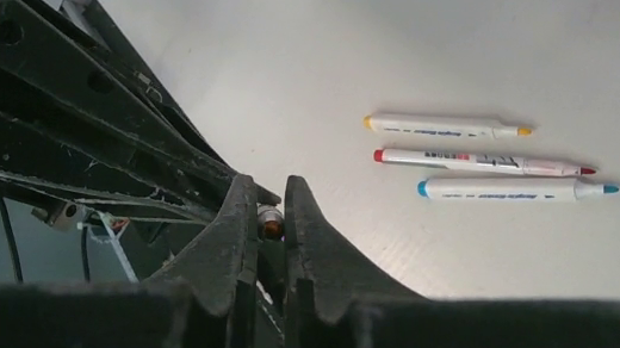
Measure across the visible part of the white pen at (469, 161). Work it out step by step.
Real span ≈ 13.3 cm
Endpoints: (375, 153), (594, 173)
Apparent span = sqrt((594 - 375)^2 + (173 - 153)^2) = 220 px
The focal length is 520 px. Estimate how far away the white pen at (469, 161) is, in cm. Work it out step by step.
Depth = focal length * real span / apparent span = 520 * 13.3 / 220 = 31.4 cm
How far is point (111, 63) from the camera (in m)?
0.21
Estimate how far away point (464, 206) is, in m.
0.32
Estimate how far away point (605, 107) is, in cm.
28.2
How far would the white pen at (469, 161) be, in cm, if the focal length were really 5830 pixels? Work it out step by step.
Depth = focal length * real span / apparent span = 5830 * 13.3 / 220 = 352.4 cm
